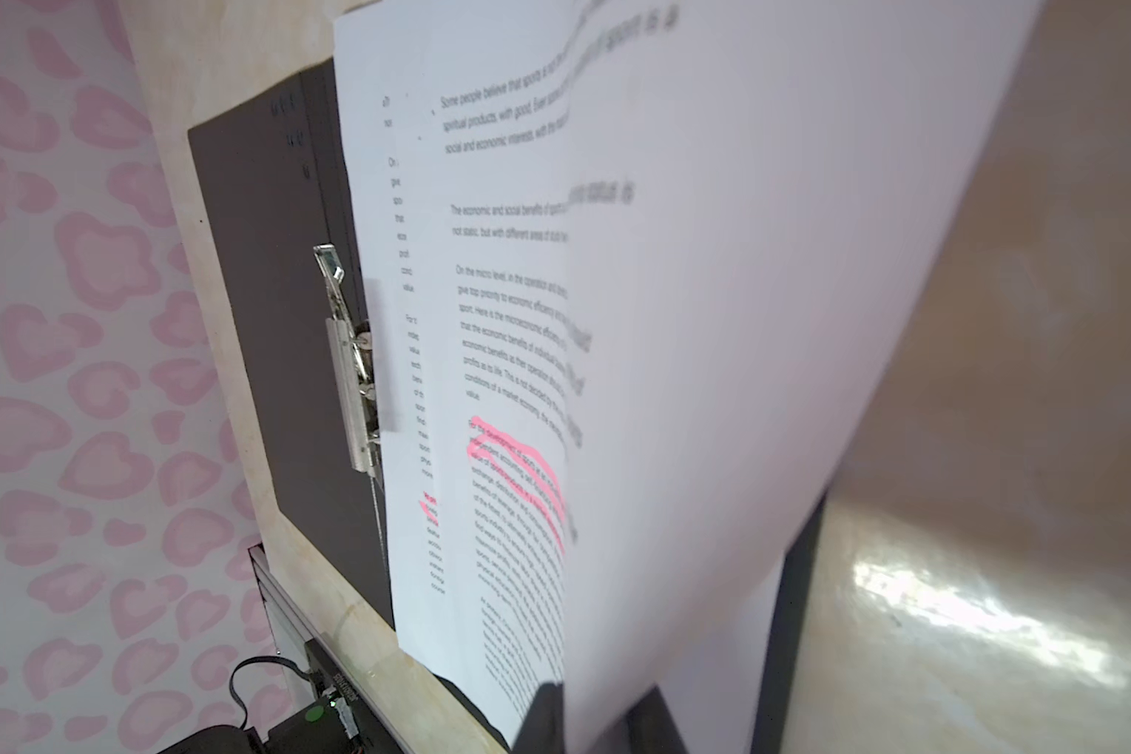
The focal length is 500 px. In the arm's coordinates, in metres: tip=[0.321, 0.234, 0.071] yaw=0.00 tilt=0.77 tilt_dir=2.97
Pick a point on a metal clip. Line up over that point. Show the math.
Metal clip: at (348, 343)
Spot straight below the gripper: (728, 574)
Gap right in the picture ≈ -0.211 m
Gap up in the picture ≈ 0.031 m
Picture right, in the arm's axes = (cos(yaw), sin(yaw)) = (cos(0.00), sin(0.00)) = (1.000, 0.000)
Picture up, in the arm's axes = (-sin(yaw), cos(yaw)) = (0.000, 1.000)
Move = gap right × picture right + gap up × picture up = -0.211 × (1.000, 0.000) + 0.031 × (0.000, 1.000) = (-0.211, 0.031) m
Goal = tip + move = (0.321, 0.234) + (-0.211, 0.031) = (0.110, 0.265) m
Distance to move = √((-0.211)² + 0.031²) = 0.213 m
Lined up to begin with (within 0.02 m)? 0.213 ≥ 0.02, so no
